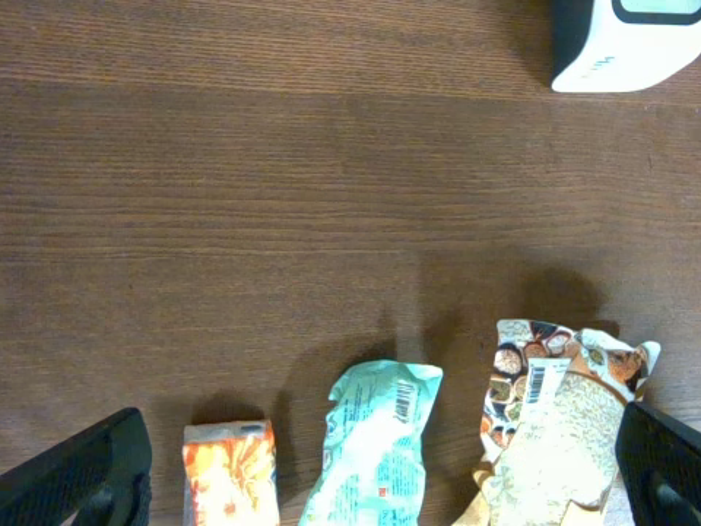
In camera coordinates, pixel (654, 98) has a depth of 34.8 cm.
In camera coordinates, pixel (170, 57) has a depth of 29.6 cm.
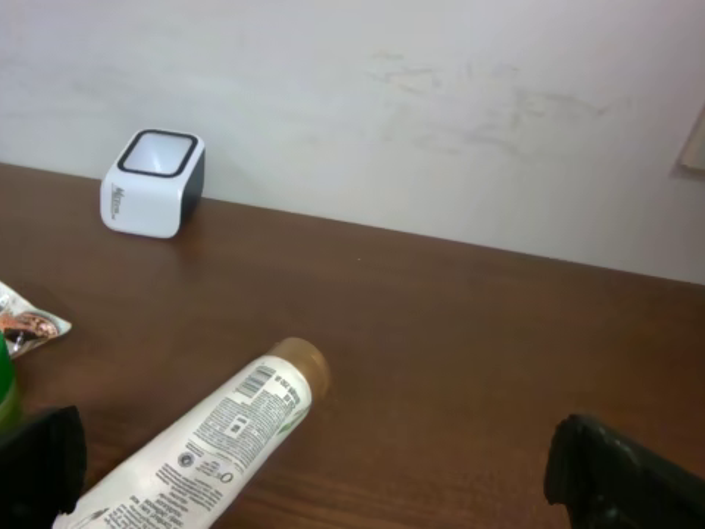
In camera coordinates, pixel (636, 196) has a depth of 59.5 cm.
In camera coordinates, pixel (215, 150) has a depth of 60.5 cm.
